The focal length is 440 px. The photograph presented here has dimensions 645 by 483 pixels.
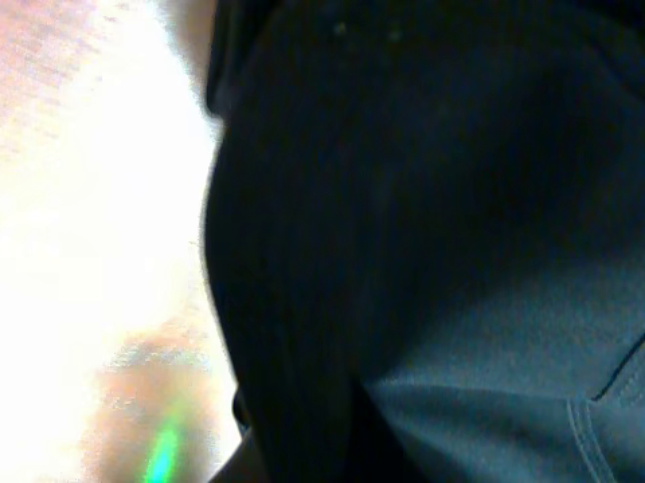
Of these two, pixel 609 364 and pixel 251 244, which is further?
pixel 609 364

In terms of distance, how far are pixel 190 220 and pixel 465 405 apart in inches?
4.04

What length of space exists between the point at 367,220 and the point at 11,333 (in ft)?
0.325

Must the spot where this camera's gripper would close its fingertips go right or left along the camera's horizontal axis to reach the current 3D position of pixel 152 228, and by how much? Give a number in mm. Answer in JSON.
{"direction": "left", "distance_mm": 33}

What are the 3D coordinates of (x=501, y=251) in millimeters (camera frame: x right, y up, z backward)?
(43, -2, -105)

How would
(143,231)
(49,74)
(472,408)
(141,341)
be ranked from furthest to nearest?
(472,408) → (141,341) → (143,231) → (49,74)

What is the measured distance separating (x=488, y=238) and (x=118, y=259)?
0.084 meters

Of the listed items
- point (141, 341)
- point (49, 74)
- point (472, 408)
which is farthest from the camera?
point (472, 408)

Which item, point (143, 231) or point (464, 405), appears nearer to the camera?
point (143, 231)

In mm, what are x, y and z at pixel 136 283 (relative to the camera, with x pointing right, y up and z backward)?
(-43, -10, -99)

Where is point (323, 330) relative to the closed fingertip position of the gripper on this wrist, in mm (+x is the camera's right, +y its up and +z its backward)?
(2, 14, -4)

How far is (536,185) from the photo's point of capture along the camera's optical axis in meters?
0.094

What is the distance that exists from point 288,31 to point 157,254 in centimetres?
5.3

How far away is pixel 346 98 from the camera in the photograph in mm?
76

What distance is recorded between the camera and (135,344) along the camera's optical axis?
0.116 meters

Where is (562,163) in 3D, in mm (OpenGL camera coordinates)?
(49, 16, -90)

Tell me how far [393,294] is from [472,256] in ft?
0.070

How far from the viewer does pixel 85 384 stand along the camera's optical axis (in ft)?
0.436

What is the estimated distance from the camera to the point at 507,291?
0.111 m

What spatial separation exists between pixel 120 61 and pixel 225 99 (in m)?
0.016

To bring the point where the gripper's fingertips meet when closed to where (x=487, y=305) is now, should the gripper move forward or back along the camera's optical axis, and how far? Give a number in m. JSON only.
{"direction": "forward", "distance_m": 0.018}

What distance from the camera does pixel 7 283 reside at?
0.100 meters

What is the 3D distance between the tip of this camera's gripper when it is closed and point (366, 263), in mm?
32

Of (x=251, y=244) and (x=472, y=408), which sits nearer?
(x=251, y=244)

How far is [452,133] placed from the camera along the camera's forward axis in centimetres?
8.4

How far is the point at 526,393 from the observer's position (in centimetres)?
13.5

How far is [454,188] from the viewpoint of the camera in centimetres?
9.4
